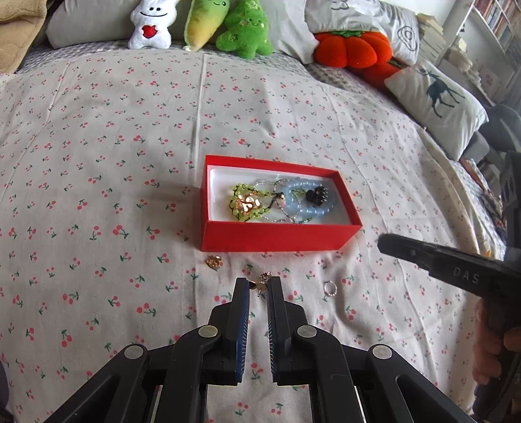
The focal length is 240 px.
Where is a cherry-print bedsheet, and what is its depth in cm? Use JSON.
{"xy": [107, 138], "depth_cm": 28.7}
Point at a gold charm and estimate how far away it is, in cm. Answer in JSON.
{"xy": [214, 262], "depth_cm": 25.4}
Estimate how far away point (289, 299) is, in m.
0.252
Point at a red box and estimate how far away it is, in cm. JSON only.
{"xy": [219, 237], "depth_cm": 23.6}
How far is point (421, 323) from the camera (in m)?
0.270
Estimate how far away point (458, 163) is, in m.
0.612
